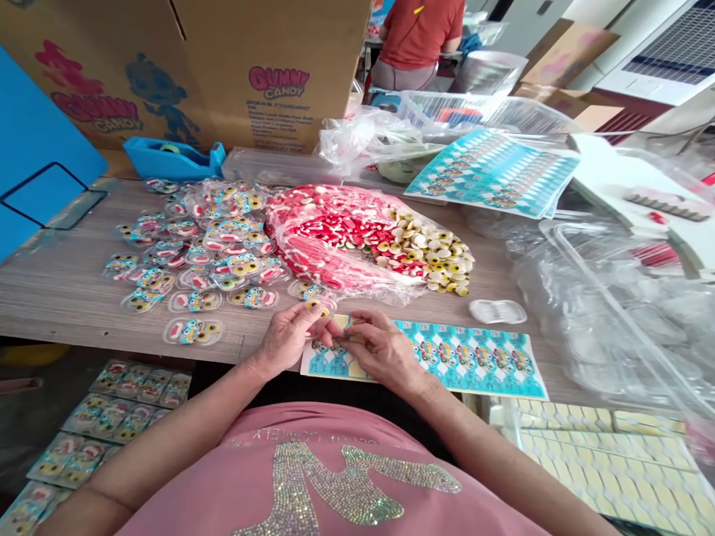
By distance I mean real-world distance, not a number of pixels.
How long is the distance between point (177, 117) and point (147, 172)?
0.167 m

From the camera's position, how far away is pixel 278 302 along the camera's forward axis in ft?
1.179

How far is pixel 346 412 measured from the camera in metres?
0.266

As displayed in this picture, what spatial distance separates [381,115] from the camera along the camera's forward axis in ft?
1.928

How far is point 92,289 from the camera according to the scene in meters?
0.289

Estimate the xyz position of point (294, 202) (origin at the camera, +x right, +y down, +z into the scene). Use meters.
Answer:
(-0.113, -0.152, 0.397)

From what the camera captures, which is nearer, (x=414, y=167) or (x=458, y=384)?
(x=458, y=384)

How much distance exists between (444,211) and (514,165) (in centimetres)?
15.8

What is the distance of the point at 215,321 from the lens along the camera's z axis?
0.311 metres

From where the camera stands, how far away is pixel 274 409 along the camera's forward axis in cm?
25.8

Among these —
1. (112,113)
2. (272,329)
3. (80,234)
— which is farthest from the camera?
(112,113)

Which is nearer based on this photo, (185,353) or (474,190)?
(185,353)

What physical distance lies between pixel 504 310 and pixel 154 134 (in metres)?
0.870

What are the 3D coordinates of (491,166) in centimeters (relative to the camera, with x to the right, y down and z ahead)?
(24.2, -25.5, 52.1)

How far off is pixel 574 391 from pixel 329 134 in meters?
0.650

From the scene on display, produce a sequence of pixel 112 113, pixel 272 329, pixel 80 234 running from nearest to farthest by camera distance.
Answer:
pixel 272 329 → pixel 80 234 → pixel 112 113

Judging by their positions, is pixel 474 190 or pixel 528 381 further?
pixel 474 190

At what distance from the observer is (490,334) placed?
42.4 centimetres

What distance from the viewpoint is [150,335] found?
27.4cm

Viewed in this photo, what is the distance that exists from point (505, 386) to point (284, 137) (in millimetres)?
726

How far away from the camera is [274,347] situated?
26.0 centimetres

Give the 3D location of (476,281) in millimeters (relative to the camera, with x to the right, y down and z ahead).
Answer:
(217, 36, 515)

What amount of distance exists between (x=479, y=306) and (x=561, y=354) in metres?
0.139
